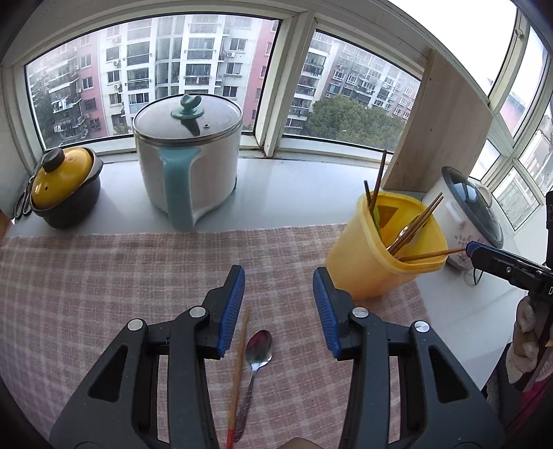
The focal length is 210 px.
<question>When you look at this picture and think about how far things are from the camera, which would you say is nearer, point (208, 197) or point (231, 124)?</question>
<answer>point (231, 124)</answer>
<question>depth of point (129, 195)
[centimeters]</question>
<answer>33.1</answer>
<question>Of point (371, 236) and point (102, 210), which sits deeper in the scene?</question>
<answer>point (102, 210)</answer>
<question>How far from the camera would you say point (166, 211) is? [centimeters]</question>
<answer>30.6</answer>
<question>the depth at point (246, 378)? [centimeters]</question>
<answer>20.5</answer>
